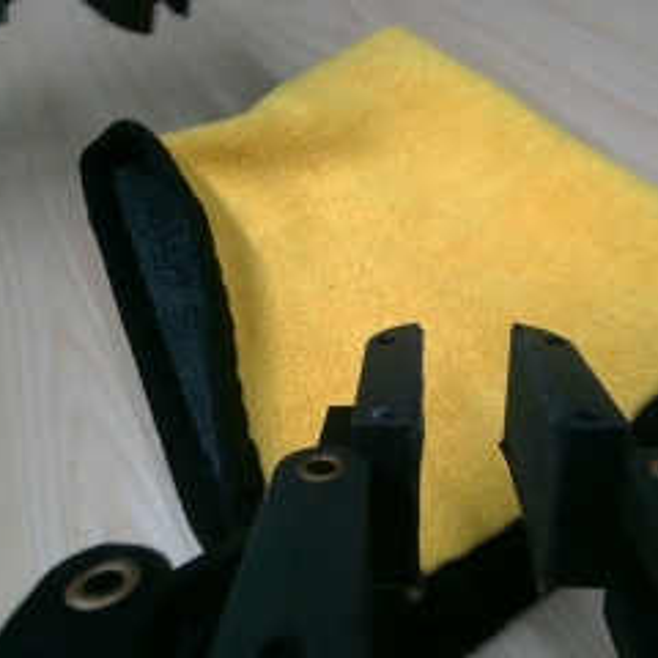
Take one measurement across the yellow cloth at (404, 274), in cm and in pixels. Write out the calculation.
True span ≈ 13.6 cm
Opposite edges: (248, 405), (568, 138)
Apparent span = √((568 - 248)² + (405 - 138)²) = 417 px
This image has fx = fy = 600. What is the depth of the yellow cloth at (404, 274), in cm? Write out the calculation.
Distance = focal length × true span / apparent span = 600 × 13.6 / 417 = 19.6 cm
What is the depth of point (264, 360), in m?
0.178
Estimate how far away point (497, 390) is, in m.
0.154
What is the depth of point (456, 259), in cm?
18.7
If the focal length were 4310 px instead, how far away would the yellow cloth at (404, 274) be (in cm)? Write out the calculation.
Distance = focal length × true span / apparent span = 4310 × 13.6 / 417 = 140.6 cm
